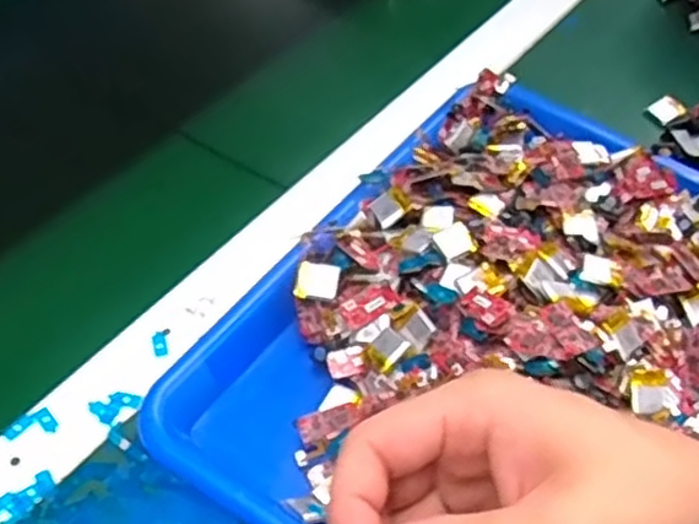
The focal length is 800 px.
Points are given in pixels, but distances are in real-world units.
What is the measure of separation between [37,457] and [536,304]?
0.828 feet

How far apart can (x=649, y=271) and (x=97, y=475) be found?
0.299 meters

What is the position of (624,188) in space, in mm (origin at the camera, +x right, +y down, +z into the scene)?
(166, -43, 474)

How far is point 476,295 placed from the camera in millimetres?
384

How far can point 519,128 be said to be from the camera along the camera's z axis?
0.517 m

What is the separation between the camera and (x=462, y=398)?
0.237 metres

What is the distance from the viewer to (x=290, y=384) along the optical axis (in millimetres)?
416

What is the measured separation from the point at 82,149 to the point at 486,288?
0.553 m

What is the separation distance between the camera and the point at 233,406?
0.404 metres

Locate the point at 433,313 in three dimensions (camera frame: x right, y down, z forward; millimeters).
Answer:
(43, 27, 398)

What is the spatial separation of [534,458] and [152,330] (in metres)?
0.266

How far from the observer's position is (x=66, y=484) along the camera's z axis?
0.382m

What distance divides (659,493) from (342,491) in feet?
0.301

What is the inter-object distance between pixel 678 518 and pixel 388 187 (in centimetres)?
28.6

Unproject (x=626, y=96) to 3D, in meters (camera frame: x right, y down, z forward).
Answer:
(0.229, -0.134, 0.659)

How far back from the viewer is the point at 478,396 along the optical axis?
9.29 inches

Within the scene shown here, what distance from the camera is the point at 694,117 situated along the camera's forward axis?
537 millimetres

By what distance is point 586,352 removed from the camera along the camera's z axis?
0.346 metres
